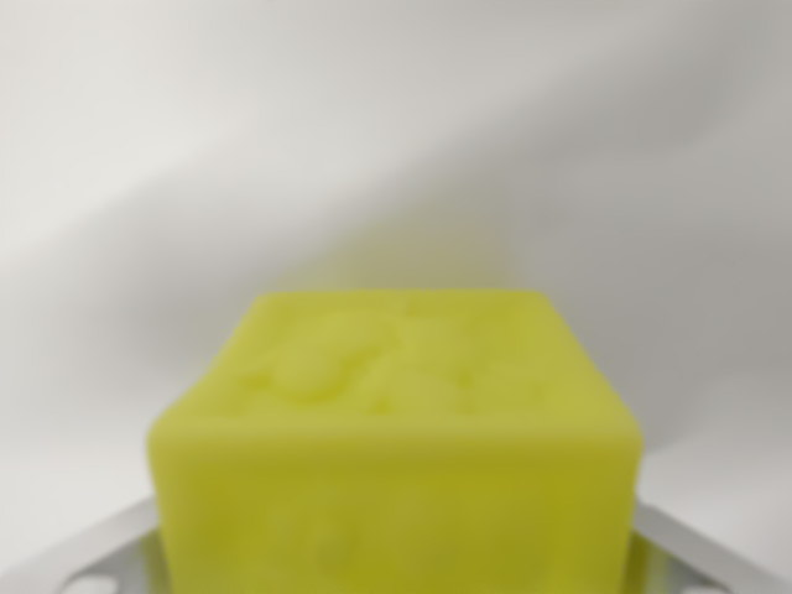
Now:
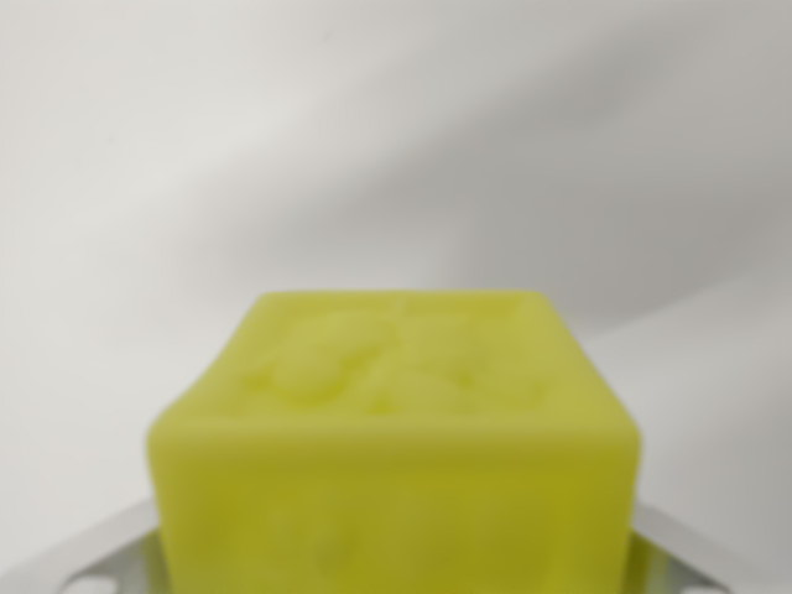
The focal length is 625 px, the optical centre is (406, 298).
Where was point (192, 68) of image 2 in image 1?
[68, 48]
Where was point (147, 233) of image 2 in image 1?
[14, 296]
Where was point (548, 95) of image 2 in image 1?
[621, 89]
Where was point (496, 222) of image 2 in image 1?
[537, 279]
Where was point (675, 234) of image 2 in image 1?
out of view
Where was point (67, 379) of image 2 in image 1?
out of view
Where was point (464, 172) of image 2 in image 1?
[489, 206]
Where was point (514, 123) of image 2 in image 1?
[566, 131]
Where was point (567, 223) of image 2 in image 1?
[643, 281]
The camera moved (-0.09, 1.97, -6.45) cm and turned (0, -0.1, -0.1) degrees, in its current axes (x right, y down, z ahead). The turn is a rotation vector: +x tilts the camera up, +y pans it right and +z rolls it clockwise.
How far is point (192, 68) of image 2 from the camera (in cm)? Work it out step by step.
Match in image 1: (68, 48)
Lens distortion: small
Corrected for the turn = (68, 48) rotated by (0, 0.1, 0.1) degrees = (70, 48)
Shift in x = 70 - 192 = -122 px
Pixels from centre = 70 - 406 = -336 px
Depth = (focal length * move right - pixels from centre * move ahead) / shift = (625 * (-0.09) - (-336) * (-6.45)) / (-122) = (-56.25 - 2167.2) / (-122) = -2223.45 / (-122) = 18.2 cm
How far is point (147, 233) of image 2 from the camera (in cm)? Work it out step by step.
Match in image 1: (14, 296)
Lens distortion: small
Corrected for the turn = (14, 296) rotated by (0, 0.1, 0.1) degrees = (16, 295)
Shift in x = 16 - 147 = -131 px
Pixels from centre = 16 - 406 = -390 px
Depth = (focal length * move right - pixels from centre * move ahead) / shift = (625 * (-0.09) - (-390) * (-6.45)) / (-131) = (-56.25 - 2515.5) / (-131) = -2571.75 / (-131) = 19.6 cm
